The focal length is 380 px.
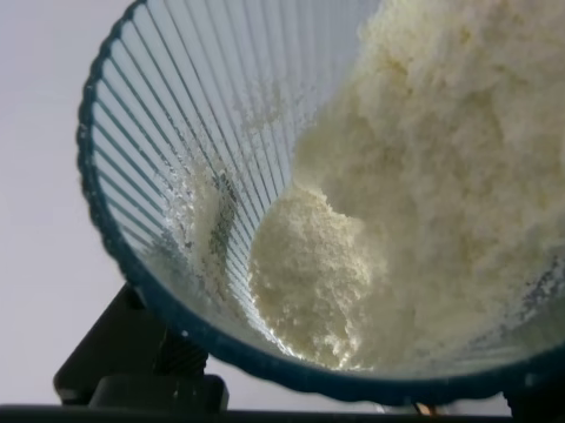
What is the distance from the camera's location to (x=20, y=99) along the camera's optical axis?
0.384m

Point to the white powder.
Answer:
(457,153)

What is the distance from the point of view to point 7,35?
0.391 m

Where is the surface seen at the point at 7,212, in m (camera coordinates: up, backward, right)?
(-0.001, -0.374, -0.258)

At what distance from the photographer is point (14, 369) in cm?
36.1

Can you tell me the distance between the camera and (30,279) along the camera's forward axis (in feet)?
1.195

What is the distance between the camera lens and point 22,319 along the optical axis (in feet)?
1.189

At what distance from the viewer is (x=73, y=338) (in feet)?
1.167

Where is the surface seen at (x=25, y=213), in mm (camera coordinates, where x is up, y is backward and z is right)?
(-2, -371, -240)

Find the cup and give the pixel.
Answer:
(175, 140)

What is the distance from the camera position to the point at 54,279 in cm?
36.0

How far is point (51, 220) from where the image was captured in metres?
0.365
